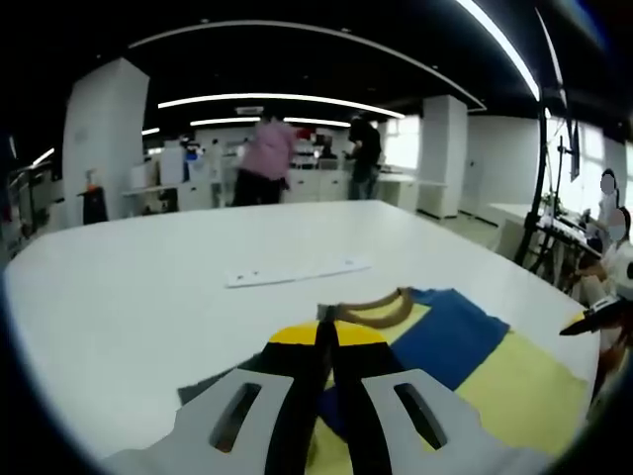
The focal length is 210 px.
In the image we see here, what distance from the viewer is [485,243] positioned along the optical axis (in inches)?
103.30

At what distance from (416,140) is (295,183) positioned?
12.695ft

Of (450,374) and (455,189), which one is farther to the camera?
(455,189)

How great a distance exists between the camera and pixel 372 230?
66.0cm

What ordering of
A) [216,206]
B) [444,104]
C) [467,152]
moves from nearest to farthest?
1. [216,206]
2. [444,104]
3. [467,152]

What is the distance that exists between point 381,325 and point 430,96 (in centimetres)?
503.3

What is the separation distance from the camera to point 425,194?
391.5 cm

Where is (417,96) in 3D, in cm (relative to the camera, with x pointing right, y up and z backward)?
(214.3, 313.4, -374.7)

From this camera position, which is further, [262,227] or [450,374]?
[262,227]

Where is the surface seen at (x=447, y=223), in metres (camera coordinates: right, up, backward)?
(2.368, 0.184, -3.564)

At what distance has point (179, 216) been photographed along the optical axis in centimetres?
72.4

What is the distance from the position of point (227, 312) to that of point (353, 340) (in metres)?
0.267

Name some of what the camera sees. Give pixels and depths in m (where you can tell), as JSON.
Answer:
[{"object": "collar", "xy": [381, 305], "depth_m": 0.314}, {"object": "seated person", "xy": [613, 257]}, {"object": "thin white strip", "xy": [297, 272], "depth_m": 0.408}, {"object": "dark stand", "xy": [540, 183]}]

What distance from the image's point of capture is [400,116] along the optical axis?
15.899ft

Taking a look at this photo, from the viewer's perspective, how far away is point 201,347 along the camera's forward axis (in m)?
0.209

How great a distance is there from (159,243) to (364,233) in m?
0.624

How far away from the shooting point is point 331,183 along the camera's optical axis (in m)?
2.416

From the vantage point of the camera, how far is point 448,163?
3.539 meters
